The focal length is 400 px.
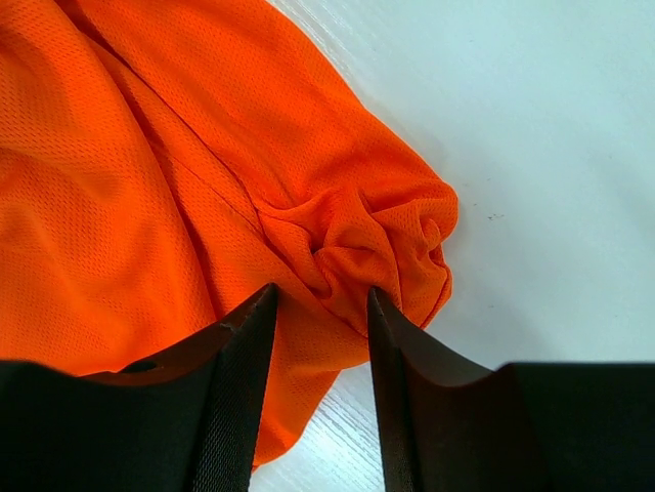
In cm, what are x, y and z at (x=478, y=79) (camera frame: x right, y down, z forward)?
(5.9, -6.8, 16.7)

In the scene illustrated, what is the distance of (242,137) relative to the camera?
157 millimetres

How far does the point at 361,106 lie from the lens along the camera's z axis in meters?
0.156

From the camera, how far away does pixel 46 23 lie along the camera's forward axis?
0.439 feet

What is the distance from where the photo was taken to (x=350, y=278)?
0.159 metres

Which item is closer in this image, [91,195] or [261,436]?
[91,195]

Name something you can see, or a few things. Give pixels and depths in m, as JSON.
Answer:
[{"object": "orange fabric", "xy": [347, 247], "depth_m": 0.160}]

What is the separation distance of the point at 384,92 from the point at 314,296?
0.294 feet

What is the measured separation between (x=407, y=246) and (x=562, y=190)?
0.079 m

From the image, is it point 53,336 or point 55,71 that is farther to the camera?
point 53,336

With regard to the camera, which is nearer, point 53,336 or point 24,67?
point 24,67

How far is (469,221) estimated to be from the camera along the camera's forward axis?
0.593ft

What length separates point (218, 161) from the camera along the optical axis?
0.157m

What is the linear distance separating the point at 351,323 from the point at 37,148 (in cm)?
12.9

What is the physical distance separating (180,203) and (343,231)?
2.53 inches

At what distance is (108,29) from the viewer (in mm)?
147

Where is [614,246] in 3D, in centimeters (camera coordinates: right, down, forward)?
(12.8, 0.2, 18.3)

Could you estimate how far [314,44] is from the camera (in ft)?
0.541
